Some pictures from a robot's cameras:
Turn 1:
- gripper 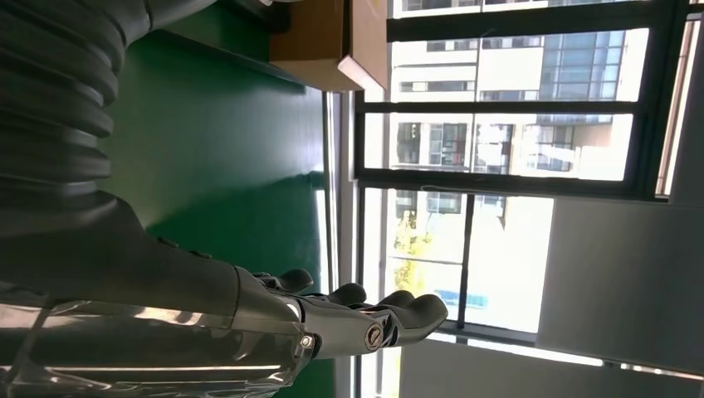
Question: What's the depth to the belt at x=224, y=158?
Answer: 50 cm

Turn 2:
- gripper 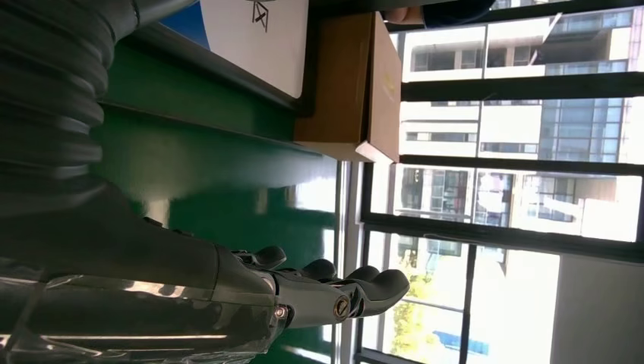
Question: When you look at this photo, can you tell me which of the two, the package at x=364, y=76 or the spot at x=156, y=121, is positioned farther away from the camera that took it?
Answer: the package at x=364, y=76

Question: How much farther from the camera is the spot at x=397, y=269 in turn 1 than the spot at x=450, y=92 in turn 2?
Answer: 50 cm

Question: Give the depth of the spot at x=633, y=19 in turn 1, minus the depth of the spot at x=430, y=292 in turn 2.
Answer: -61 cm

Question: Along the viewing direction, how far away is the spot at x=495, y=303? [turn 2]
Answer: 260 cm

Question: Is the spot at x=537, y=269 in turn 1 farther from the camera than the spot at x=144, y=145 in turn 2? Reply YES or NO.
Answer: YES

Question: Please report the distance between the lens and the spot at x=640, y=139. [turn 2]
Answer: 218 cm

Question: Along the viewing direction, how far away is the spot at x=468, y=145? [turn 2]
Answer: 269 cm

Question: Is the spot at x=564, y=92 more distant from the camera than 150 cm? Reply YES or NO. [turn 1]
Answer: YES

